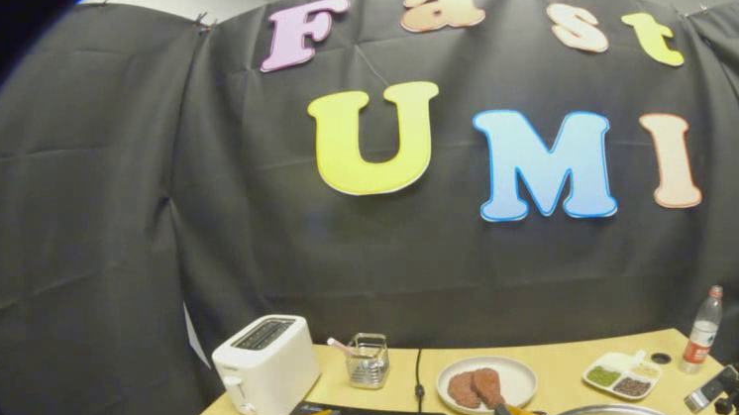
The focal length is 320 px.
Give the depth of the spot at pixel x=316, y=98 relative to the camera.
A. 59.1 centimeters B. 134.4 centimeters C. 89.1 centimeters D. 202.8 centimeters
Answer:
C.
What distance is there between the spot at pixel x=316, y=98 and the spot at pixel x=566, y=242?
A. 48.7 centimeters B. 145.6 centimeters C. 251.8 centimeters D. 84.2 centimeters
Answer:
D.
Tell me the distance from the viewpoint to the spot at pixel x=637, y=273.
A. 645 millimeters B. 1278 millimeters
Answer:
A.
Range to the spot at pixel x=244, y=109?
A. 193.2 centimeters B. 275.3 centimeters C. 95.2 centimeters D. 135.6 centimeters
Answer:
C.
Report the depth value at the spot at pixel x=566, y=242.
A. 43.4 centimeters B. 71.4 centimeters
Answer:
B.
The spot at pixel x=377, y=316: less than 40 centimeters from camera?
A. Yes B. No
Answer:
B.
